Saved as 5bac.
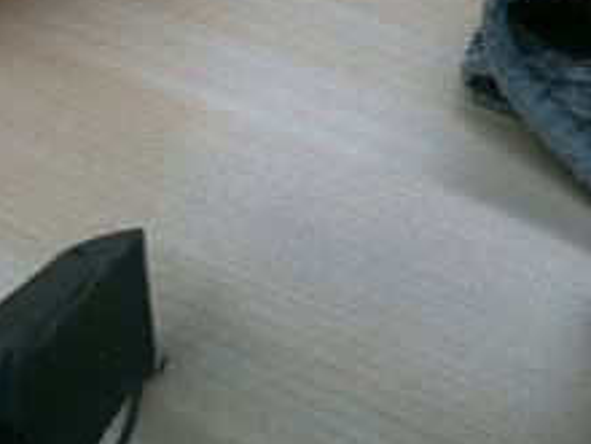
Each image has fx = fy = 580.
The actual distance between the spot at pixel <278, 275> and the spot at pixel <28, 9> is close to 9.6cm.
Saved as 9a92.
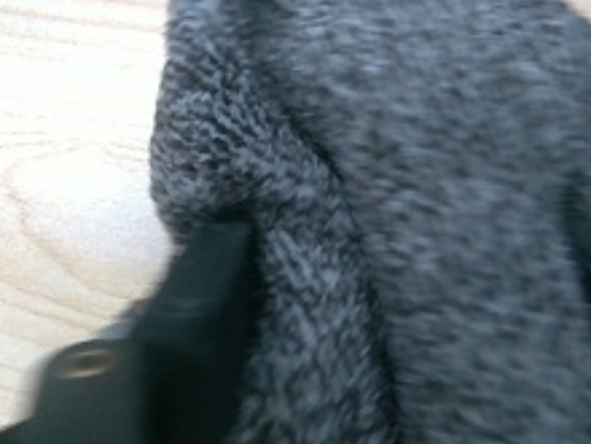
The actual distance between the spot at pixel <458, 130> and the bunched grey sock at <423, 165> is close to 0.8cm.
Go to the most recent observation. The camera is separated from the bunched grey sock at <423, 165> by 8.2cm.
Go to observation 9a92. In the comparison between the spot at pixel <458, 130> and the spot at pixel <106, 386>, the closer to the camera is the spot at pixel <106, 386>.
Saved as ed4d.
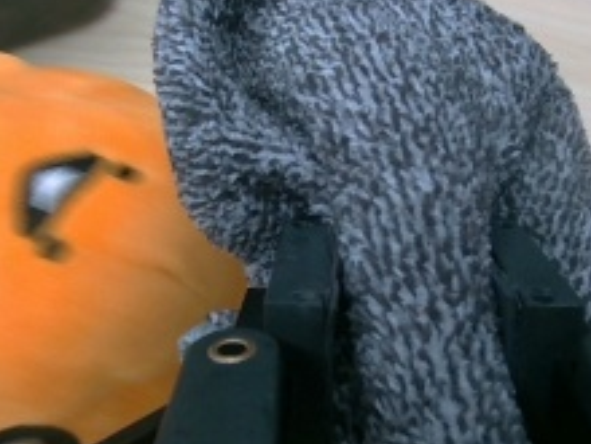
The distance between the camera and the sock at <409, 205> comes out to 7.9cm.
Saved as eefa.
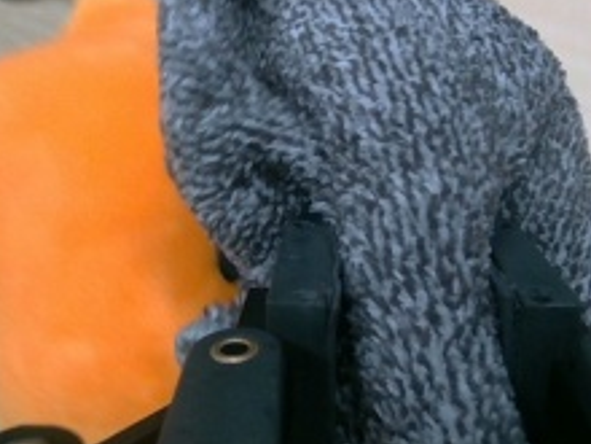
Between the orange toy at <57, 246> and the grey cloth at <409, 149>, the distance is 7.0cm.
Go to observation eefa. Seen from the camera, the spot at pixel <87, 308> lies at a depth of 10.8cm.
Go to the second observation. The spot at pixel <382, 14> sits 9.1cm from the camera.
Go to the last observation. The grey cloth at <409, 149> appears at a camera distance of 8.0cm.
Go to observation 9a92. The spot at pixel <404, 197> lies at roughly 8.1cm from the camera.
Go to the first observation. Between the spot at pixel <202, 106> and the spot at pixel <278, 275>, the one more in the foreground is the spot at pixel <278, 275>.
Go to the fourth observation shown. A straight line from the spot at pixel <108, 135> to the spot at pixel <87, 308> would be 3.9cm long.
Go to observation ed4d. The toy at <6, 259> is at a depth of 14.1cm.
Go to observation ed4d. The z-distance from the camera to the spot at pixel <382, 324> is 7.5cm.
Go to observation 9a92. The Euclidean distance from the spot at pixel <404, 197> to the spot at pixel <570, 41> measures 4.0cm.
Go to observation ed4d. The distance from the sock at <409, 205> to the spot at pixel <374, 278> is 1.1cm.
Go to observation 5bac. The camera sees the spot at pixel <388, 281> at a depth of 10.7cm.
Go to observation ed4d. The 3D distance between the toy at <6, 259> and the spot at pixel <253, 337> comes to 9.2cm.
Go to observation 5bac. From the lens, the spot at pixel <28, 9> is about 14.7cm away.
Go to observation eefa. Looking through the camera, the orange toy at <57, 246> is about 11.3cm away.
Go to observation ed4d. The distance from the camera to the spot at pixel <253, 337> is 7.3cm.
